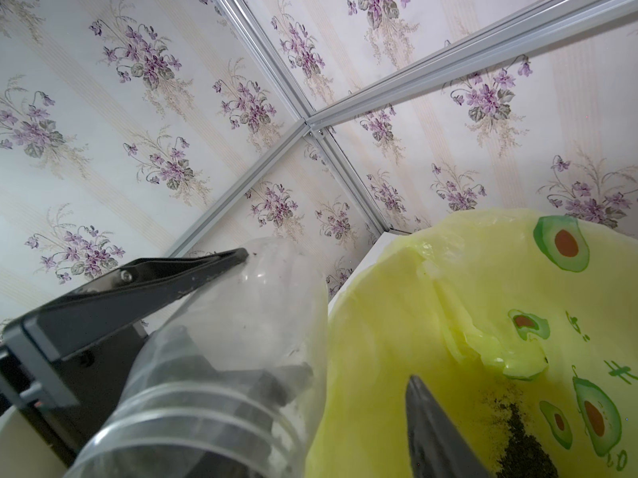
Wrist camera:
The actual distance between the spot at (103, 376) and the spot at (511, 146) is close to fifty-one centimetres.
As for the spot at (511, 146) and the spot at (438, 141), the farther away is the spot at (438, 141).
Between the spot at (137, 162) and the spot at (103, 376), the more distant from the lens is the spot at (137, 162).
